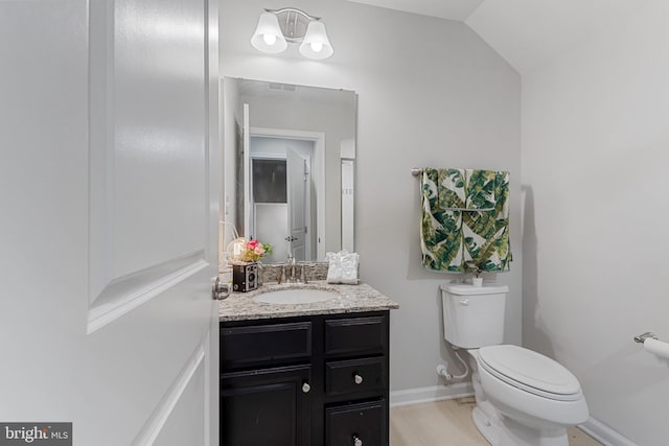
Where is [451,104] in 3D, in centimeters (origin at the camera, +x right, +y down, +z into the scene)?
(78, -79, 205)

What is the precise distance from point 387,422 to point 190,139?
53.8 inches

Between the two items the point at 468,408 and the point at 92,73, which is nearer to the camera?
the point at 92,73

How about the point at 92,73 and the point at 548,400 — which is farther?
the point at 548,400

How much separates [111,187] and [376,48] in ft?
6.42

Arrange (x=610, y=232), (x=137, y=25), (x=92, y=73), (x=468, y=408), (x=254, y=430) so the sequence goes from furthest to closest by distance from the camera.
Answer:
(x=468, y=408) → (x=610, y=232) → (x=254, y=430) → (x=137, y=25) → (x=92, y=73)

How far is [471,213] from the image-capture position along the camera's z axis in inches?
77.5

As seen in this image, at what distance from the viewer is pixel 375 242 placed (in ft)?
6.34

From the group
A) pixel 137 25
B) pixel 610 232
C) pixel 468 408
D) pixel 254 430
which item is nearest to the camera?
pixel 137 25

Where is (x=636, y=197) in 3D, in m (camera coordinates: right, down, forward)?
(1.48, -0.12, 1.50)

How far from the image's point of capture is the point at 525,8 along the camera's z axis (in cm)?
177

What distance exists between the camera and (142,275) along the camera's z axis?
0.42 meters

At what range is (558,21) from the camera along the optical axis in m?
1.74

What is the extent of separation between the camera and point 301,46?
1743mm

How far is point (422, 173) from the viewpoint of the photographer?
6.36 ft

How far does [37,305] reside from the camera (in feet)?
0.84

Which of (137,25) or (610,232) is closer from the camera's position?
(137,25)

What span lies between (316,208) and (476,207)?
101 centimetres

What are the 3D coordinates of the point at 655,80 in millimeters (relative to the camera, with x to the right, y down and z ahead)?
(1497, -662, 1427)

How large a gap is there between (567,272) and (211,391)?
6.65ft

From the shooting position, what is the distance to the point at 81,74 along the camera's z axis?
0.98ft

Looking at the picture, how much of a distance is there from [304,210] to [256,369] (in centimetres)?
92

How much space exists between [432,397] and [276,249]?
55.8 inches
